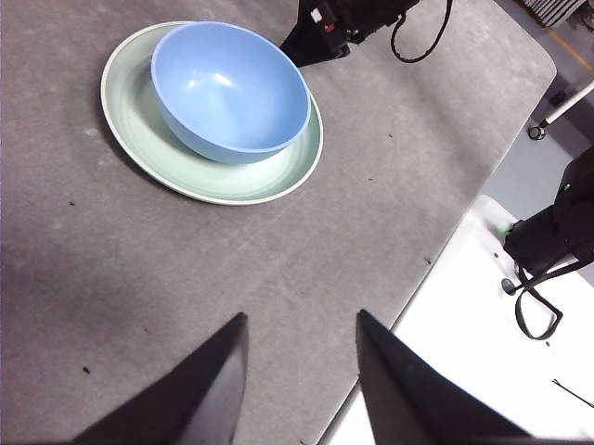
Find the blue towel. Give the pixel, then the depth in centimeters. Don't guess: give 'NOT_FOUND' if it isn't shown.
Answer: NOT_FOUND
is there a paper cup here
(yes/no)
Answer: no
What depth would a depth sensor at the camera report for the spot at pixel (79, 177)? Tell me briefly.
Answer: 32.6 centimeters or so.
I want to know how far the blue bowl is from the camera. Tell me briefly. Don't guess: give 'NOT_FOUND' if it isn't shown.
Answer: Close to 42.2 centimeters.
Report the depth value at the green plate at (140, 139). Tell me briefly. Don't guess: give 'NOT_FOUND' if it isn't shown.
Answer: Depth: 35.4 centimeters.
